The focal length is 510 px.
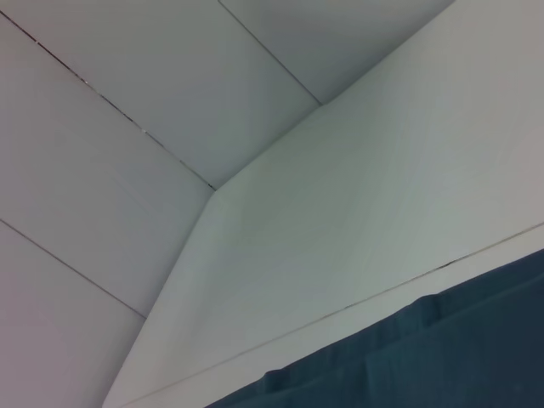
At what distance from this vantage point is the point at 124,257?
105.7 centimetres

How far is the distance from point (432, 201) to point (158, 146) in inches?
31.82

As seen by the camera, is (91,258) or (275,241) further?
(91,258)

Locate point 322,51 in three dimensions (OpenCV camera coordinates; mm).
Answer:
(84, -282, 940)

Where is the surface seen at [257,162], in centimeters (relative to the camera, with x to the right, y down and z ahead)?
(-4.1, -9.7, 114.1)

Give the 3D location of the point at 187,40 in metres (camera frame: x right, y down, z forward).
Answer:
(-0.167, -0.310, 0.967)

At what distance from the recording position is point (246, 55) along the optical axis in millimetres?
971

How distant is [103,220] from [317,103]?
0.494 meters

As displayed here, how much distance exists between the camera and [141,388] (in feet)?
2.617

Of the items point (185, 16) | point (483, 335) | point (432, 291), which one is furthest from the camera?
point (185, 16)

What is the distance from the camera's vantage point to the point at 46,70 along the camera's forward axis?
1054 mm

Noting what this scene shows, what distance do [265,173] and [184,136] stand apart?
22.1 cm

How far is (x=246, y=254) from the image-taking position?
0.814m

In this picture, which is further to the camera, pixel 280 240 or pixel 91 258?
pixel 91 258

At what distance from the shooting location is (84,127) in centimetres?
107.9

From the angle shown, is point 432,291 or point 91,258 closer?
point 432,291

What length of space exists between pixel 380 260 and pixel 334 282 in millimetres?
64

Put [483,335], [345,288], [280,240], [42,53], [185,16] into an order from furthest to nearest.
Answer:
[42,53] → [185,16] → [280,240] → [345,288] → [483,335]

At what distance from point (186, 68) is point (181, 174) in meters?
0.283

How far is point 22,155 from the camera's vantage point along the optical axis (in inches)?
38.89

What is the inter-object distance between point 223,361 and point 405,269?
27.6cm

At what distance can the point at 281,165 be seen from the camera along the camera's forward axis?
0.990 metres

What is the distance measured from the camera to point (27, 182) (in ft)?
3.214
